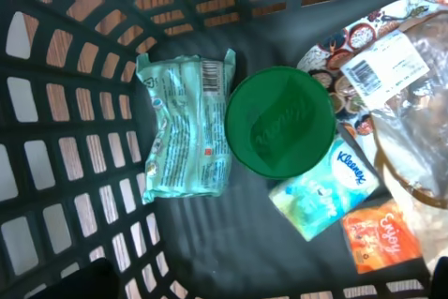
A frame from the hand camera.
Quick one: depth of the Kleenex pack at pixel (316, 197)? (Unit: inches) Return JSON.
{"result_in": 9.4}
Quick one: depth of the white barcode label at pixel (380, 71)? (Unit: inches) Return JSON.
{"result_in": 8.7}
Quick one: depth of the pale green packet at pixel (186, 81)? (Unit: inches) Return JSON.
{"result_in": 9.2}
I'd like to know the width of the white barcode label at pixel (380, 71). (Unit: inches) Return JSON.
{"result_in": 1.9}
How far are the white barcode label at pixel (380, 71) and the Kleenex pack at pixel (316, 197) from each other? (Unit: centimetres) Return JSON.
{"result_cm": 10.4}
